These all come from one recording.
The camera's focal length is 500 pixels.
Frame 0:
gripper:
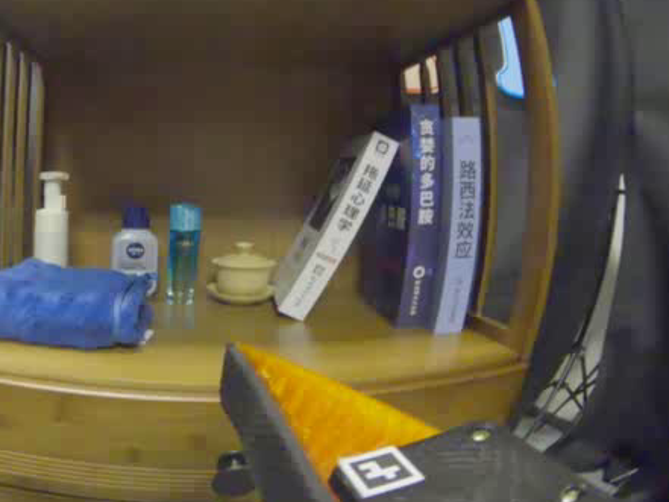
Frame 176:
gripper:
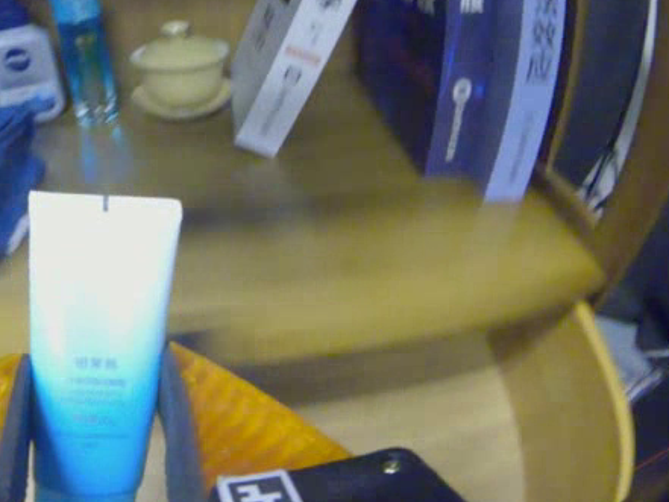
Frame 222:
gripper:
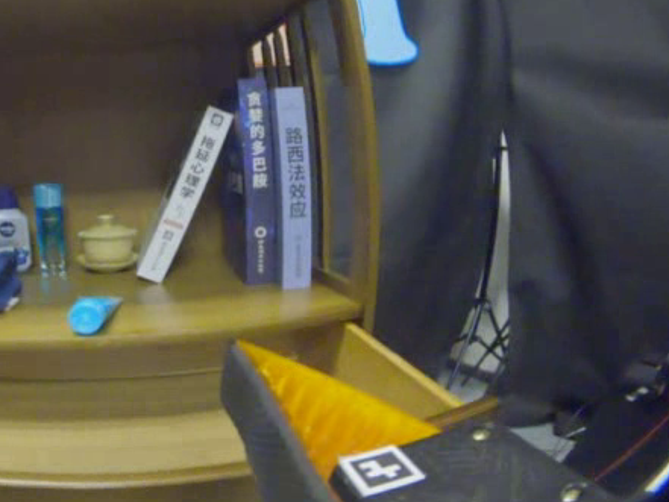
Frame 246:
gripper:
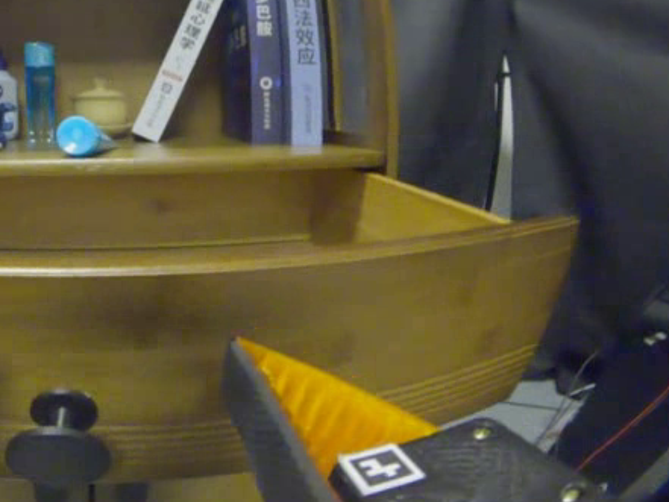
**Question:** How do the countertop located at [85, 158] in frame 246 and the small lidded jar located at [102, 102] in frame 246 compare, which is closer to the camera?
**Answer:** countertop

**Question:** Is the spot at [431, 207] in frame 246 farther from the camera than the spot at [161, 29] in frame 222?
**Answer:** Nope

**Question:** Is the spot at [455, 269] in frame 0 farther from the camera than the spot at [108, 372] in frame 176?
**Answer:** Yep

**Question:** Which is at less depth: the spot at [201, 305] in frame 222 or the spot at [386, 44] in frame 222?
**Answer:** spot at [201, 305] in frame 222

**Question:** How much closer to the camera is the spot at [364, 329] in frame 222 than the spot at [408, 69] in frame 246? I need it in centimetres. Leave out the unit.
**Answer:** 42.4

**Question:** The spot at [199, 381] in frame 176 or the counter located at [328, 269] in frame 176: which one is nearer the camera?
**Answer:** spot at [199, 381] in frame 176

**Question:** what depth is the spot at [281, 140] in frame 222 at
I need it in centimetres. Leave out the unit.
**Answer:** 53.8

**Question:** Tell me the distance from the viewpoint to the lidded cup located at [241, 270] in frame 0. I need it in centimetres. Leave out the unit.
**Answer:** 65.5

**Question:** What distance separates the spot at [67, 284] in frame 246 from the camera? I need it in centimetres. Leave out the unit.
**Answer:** 13.8

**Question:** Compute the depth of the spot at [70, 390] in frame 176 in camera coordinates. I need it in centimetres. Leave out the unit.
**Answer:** 11.2

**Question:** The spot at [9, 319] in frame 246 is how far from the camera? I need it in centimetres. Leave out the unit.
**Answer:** 13.4

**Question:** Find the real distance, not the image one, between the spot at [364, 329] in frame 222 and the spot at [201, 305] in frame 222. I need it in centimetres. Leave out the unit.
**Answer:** 17.7

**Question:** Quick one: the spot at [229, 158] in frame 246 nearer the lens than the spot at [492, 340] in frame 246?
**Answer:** Nope

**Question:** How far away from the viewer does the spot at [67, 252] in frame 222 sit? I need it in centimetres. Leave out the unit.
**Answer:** 66.5

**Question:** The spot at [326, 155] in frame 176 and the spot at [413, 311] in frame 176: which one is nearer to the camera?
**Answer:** spot at [413, 311] in frame 176

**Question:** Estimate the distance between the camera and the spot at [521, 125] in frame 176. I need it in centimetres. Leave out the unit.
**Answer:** 30.8

